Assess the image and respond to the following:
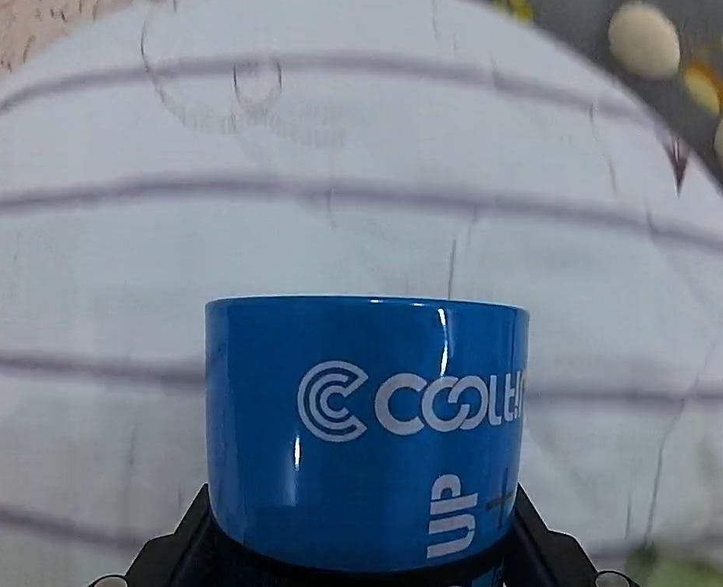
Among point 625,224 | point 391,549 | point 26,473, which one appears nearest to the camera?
point 391,549

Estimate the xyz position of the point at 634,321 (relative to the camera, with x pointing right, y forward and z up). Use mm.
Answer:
(108, 170, -8)

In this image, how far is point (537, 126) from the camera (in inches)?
7.51

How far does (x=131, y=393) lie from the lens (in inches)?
6.10

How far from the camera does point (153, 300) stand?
164 millimetres

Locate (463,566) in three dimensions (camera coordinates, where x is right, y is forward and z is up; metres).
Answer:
(0.017, 0.070, -0.045)

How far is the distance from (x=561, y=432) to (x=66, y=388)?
0.184 m

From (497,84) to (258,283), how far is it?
0.135 metres

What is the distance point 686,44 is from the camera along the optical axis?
434 millimetres

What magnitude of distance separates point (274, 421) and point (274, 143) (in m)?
0.138

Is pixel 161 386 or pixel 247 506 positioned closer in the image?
pixel 247 506

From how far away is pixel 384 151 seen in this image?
7.20 inches

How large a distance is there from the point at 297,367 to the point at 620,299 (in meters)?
0.151

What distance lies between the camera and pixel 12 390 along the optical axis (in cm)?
15.2

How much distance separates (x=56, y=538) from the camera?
13.8 cm

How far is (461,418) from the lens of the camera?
0.071m

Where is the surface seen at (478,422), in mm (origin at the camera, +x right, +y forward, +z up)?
(19, 72, -20)

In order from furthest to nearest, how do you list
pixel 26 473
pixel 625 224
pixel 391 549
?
pixel 625 224 > pixel 26 473 > pixel 391 549

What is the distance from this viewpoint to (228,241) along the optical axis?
0.561 ft

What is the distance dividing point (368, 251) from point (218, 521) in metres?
0.112

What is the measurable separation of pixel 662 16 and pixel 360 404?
0.642 meters

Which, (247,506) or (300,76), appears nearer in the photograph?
(247,506)
